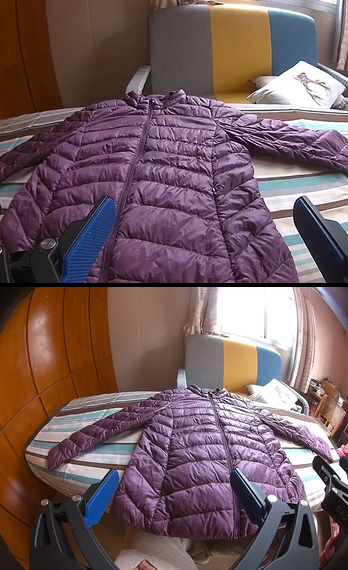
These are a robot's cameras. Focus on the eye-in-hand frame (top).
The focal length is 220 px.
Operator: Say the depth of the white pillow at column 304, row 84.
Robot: I'd say 824 millimeters.
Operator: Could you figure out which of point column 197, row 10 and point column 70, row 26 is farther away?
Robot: Looks like point column 70, row 26.
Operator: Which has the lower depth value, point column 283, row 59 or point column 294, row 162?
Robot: Point column 294, row 162 sits closer.
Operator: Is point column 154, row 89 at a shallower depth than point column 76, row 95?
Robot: yes
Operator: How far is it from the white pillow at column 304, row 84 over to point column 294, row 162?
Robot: About 633 millimeters.
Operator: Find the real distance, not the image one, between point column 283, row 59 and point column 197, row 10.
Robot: 584 millimeters
